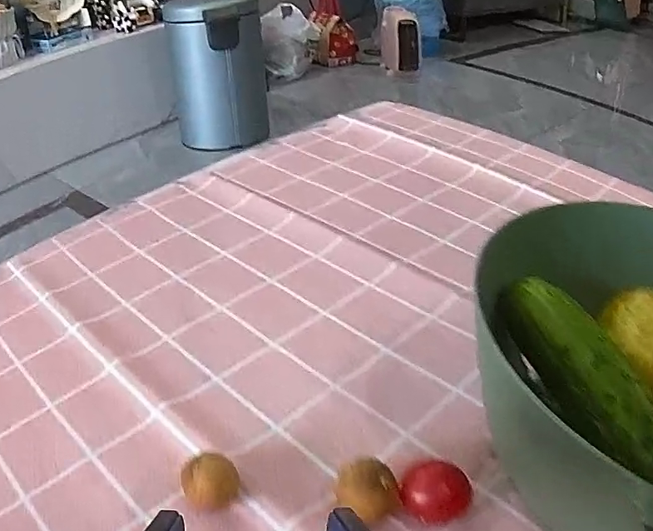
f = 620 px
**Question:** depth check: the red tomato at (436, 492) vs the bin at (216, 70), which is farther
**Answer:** Farther: the bin

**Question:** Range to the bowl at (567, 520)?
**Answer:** I'd estimate 20.1 cm.

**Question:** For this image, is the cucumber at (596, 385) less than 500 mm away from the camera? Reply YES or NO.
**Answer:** YES

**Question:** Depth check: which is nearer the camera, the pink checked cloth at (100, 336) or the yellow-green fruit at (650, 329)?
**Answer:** The yellow-green fruit sits closer.

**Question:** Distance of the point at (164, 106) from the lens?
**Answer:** It's 174.2 cm away.

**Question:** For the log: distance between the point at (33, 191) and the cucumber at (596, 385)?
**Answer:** Estimated: 151.9 cm.

